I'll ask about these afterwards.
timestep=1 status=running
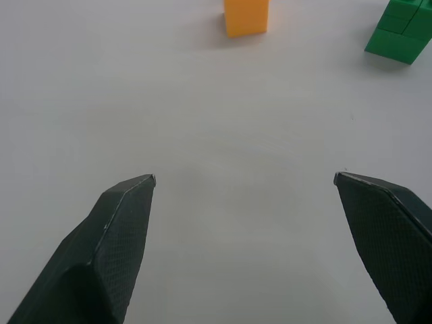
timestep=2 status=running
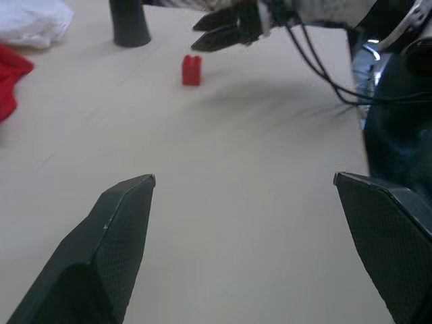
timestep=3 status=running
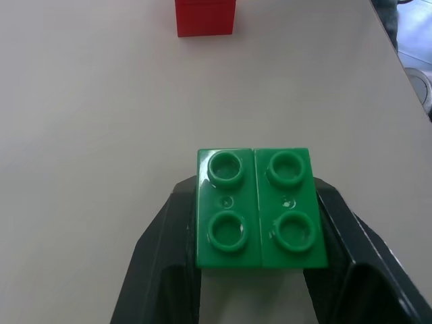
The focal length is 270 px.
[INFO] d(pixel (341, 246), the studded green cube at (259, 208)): 2 centimeters.
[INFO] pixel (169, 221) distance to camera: 7 centimeters.
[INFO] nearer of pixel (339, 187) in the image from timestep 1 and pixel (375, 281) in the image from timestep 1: Pixel (375, 281) in the image from timestep 1.
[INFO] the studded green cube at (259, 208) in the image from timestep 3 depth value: 7 centimeters.
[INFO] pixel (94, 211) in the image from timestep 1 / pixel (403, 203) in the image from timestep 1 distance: 8 centimeters.
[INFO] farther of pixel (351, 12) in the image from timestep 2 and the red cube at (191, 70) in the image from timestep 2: The red cube at (191, 70) in the image from timestep 2.
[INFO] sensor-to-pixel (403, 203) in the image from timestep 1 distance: 7 centimeters.
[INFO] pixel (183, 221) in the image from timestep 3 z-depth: 7 centimeters.
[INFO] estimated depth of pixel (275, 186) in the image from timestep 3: 7 centimeters.
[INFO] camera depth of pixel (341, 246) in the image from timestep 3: 6 centimeters.
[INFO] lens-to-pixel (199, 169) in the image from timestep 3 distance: 8 centimeters.
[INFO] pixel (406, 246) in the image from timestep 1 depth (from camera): 6 centimeters.
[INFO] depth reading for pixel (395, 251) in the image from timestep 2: 7 centimeters.
